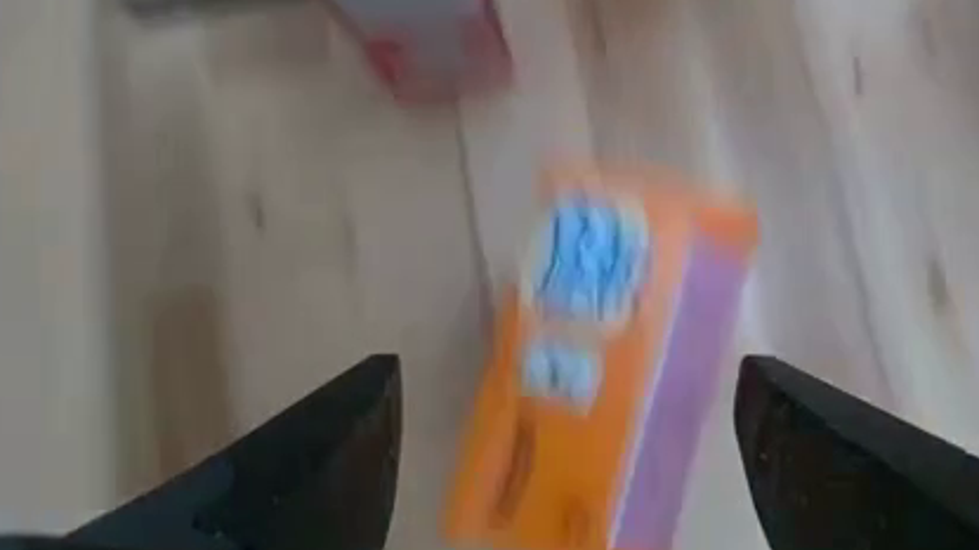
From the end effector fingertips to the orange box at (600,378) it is 12 mm.
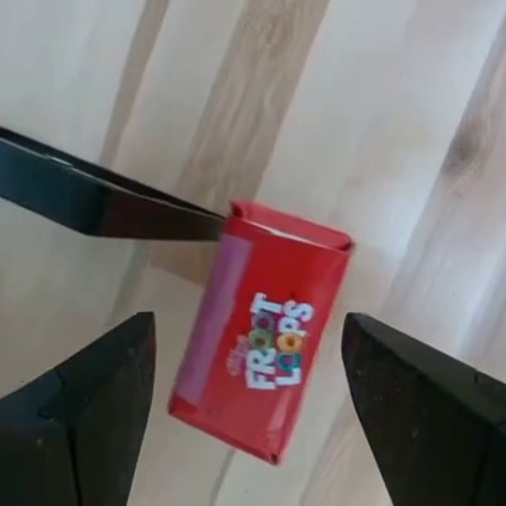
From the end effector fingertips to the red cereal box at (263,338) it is 29 mm.
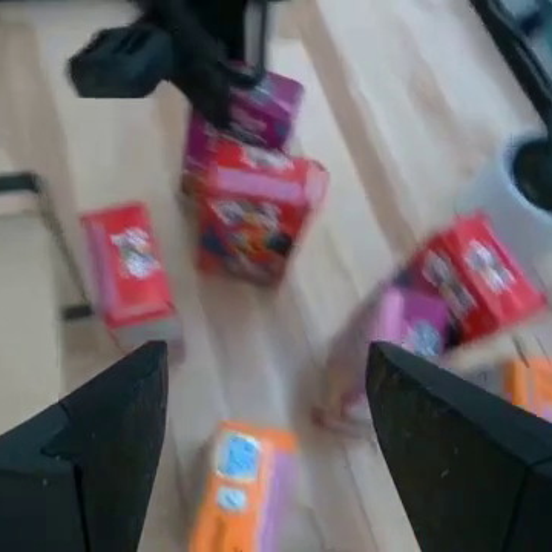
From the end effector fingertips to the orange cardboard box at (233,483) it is 150 mm.
